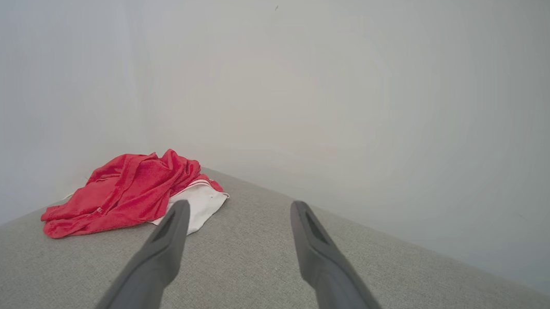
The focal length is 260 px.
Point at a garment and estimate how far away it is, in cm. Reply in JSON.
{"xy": [121, 200], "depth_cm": 40.2}
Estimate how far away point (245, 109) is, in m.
0.676
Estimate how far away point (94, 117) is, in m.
0.874
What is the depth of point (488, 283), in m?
0.304
